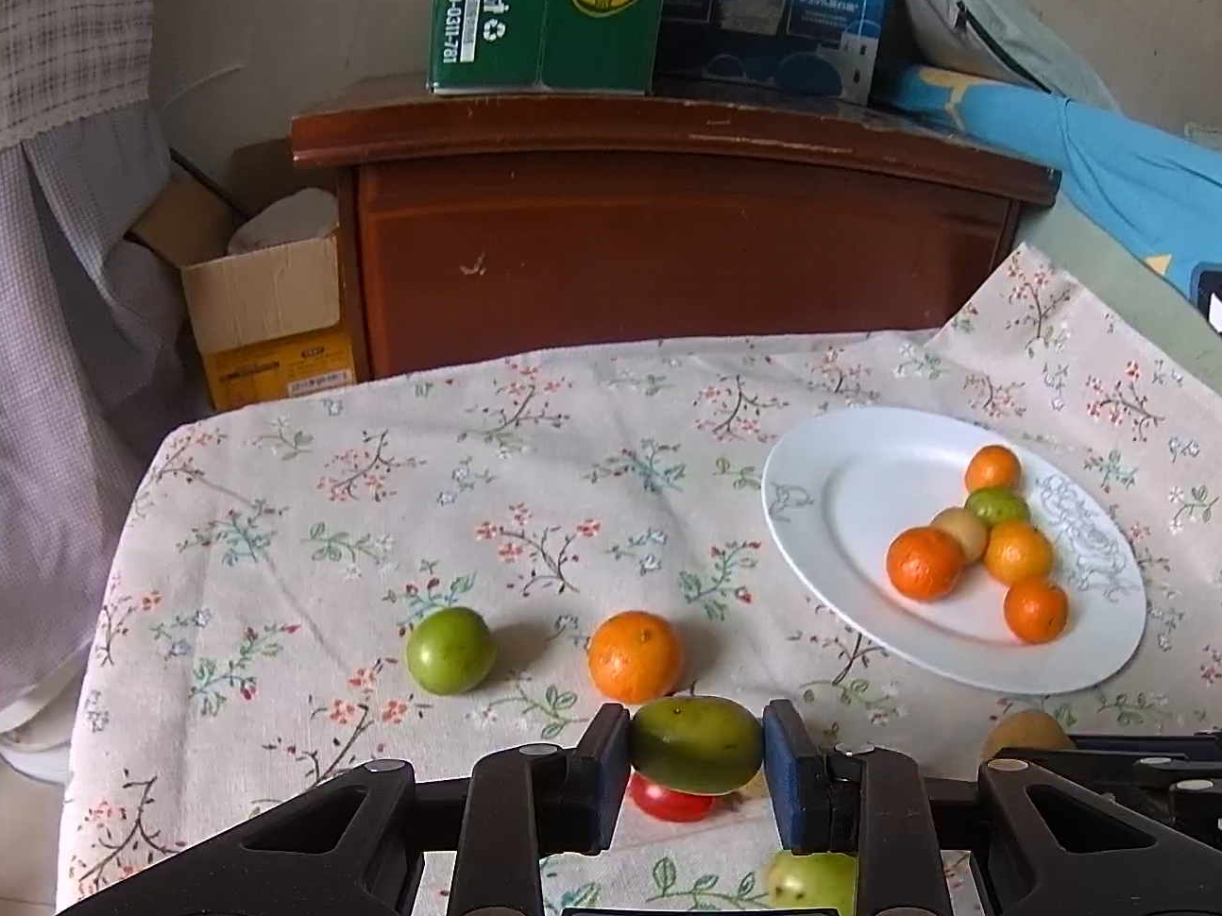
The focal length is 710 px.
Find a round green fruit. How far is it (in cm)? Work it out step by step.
Location: (449, 650)
Endpoints: (431, 613), (469, 691)
Size in pixels = sqrt((469 - 431)^2 + (691 - 613)^2) = 87 px
Real size: about 3.0 cm
Depth = focal length * real size / size in pixels = 710 * 3.0 / 87 = 24.5 cm
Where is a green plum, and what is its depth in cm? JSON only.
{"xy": [695, 744], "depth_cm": 14.3}
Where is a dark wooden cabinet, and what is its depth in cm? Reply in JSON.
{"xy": [672, 228], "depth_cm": 37.9}
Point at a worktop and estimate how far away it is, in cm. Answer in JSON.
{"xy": [605, 463], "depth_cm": 34.7}
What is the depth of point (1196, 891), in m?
0.053
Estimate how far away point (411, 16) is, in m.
0.521
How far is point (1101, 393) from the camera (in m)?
0.409
